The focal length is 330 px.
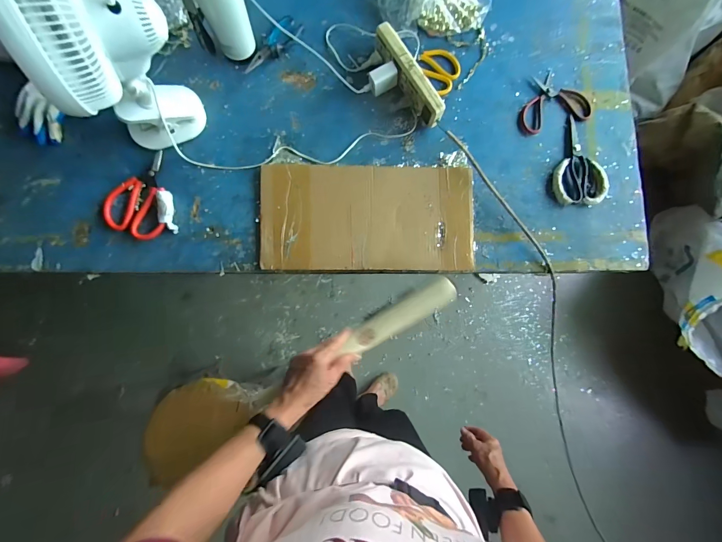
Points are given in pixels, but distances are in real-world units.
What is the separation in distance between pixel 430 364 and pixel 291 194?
3.124 ft

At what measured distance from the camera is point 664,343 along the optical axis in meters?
1.395

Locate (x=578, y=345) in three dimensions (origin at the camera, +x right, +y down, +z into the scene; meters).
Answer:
(0.909, 0.309, 1.368)

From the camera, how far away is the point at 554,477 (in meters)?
1.231

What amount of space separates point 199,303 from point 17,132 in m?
0.800

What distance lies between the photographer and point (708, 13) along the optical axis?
119.7cm

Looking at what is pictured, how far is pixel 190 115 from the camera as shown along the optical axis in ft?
2.144

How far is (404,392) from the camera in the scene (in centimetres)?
128.5

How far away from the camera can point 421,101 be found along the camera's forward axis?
25.13 inches

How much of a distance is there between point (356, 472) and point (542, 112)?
0.761 meters

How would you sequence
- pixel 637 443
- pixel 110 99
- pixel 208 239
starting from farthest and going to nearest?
pixel 637 443, pixel 208 239, pixel 110 99

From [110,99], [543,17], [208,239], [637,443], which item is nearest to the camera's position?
[110,99]

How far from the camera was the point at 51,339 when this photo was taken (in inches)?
50.41

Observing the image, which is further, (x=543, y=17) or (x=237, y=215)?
(x=543, y=17)

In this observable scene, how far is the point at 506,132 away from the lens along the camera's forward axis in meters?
0.695

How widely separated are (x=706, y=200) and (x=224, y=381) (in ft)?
5.639

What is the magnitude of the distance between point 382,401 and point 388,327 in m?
0.830

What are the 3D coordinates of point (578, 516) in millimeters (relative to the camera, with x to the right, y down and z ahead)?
(769, 867, 1161)

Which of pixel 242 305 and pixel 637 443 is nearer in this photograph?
pixel 242 305

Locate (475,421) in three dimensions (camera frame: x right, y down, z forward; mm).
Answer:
(459, 604, 1320)

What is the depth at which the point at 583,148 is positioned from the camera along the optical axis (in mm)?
691

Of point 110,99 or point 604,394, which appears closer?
point 110,99

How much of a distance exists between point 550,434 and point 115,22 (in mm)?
1670
